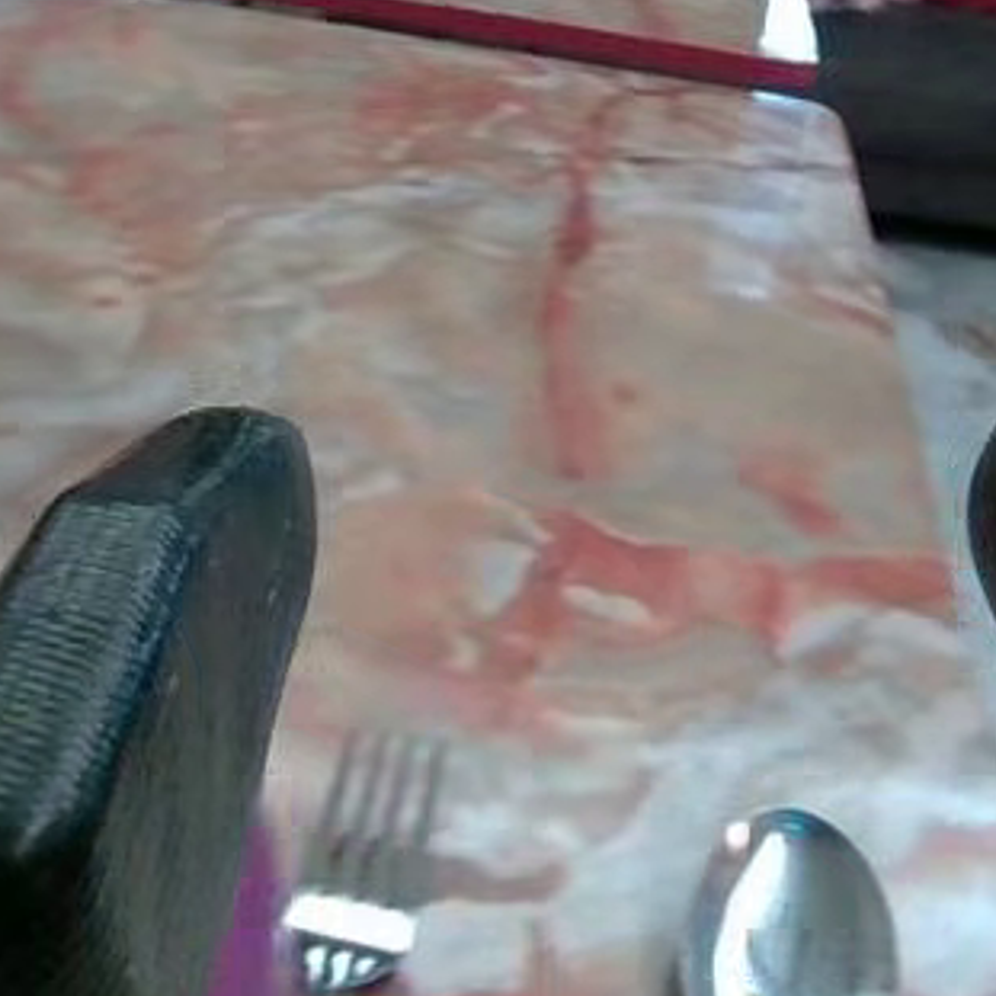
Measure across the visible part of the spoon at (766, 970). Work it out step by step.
Actual span ≈ 4.1 cm
Edges: (677, 970), (895, 970)
Span in the image = 895 − 677 = 218 px
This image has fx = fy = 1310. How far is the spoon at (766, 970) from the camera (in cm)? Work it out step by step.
Distance = focal length × actual span / span in the image = 1310 × 4.1 / 218 = 24.6 cm
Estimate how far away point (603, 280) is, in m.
0.549
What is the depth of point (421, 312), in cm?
49.7
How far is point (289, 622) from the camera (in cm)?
9.9
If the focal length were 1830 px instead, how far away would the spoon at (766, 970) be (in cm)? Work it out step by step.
Distance = focal length × actual span / span in the image = 1830 × 4.1 / 218 = 34.4 cm
